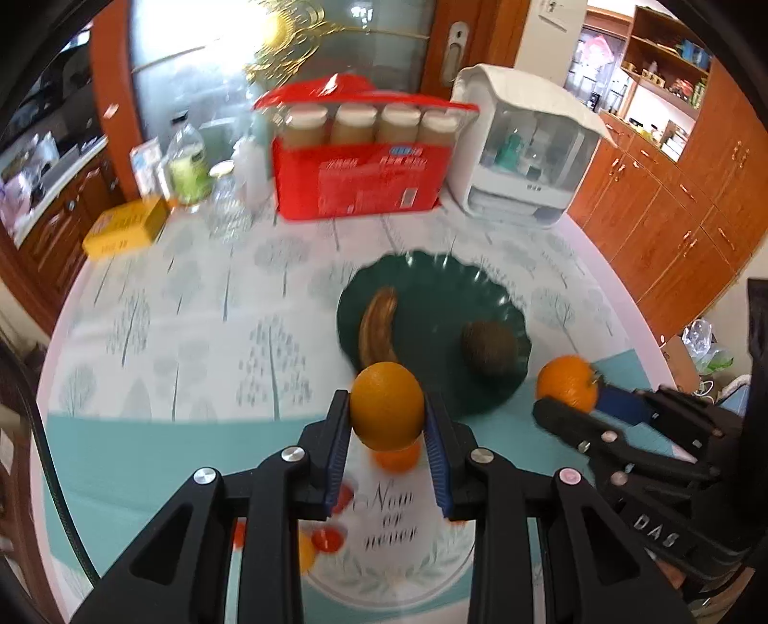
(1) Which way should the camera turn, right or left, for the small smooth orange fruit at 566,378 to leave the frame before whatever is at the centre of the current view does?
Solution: left
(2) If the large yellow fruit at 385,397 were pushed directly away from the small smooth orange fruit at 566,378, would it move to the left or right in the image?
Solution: left
